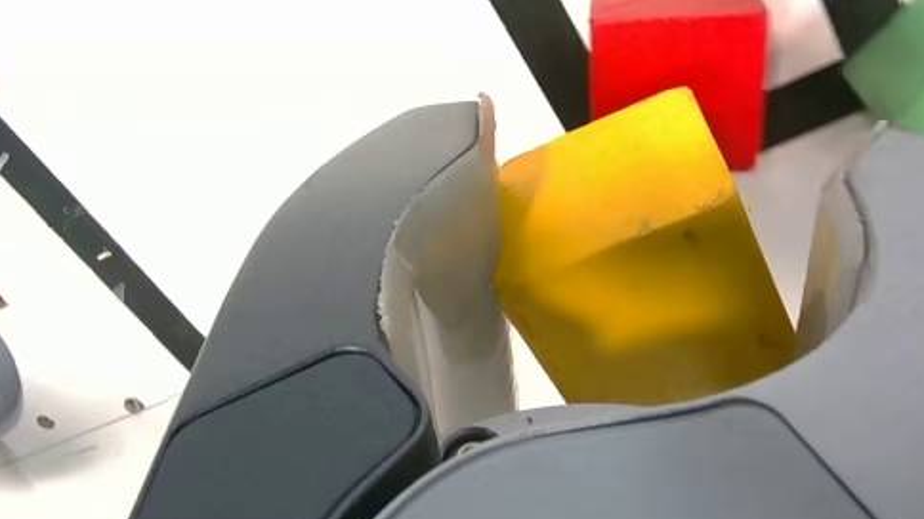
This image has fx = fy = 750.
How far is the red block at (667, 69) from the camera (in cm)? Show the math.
True size ≈ 4.0 cm
Edge pixels: (590, 69), (766, 69)
Size in pixels = 766 - 590 = 176 px
Depth = focal length * true size / size in pixels = 750 * 4.0 / 176 = 17.0 cm
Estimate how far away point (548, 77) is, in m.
0.220
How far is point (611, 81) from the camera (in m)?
0.176
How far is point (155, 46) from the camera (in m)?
0.234
